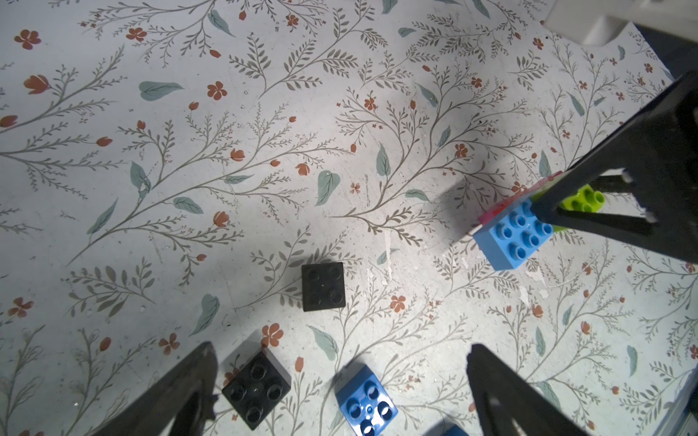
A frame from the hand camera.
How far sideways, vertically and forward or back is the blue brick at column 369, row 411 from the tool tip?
0.6 inches right, 4.0 inches down, 1.3 inches forward.
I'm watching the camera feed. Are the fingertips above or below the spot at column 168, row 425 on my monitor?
Above.
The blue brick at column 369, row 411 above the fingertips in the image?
No.
